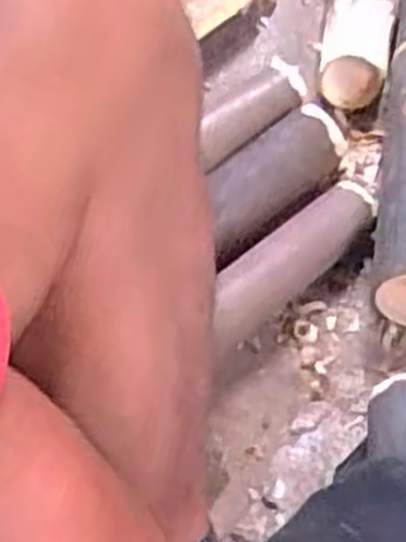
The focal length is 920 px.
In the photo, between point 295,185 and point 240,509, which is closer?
point 240,509

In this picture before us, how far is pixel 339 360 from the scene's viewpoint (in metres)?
0.719

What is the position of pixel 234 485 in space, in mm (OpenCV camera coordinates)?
(24, 158, 683)

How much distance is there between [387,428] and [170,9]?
0.356 meters

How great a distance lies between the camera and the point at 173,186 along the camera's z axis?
39.0cm

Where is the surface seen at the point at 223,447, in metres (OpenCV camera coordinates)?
(0.016, 0.135, 0.710)

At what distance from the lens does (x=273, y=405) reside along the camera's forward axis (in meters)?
0.720

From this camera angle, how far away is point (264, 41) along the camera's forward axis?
0.939 meters

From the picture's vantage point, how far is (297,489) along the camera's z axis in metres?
0.656

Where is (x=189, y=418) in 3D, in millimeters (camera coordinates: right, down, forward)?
(-7, 75, 475)

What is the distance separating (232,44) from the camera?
91.3 cm

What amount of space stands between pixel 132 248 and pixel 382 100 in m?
0.517

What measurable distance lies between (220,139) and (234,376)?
0.204m

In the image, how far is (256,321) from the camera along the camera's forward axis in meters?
0.741

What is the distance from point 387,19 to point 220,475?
0.454 meters

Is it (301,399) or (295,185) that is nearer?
(301,399)

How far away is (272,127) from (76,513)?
0.519 metres

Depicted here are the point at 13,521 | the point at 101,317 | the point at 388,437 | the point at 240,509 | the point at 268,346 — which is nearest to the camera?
the point at 13,521

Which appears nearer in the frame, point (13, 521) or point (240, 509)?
point (13, 521)

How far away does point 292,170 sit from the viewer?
788 mm

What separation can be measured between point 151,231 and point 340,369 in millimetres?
363

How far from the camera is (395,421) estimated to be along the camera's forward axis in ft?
1.975

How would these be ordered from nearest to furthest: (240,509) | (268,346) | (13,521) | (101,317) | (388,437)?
1. (13,521)
2. (101,317)
3. (388,437)
4. (240,509)
5. (268,346)
